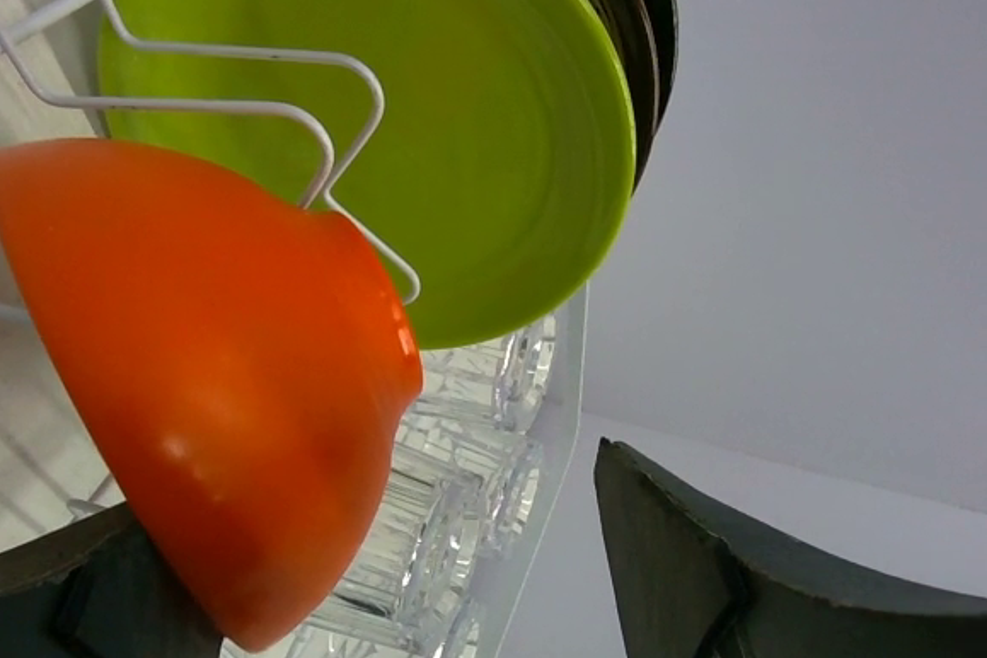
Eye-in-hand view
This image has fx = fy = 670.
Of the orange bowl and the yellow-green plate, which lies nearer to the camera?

The orange bowl.

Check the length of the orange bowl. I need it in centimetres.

Somewhere around 8.2 cm.

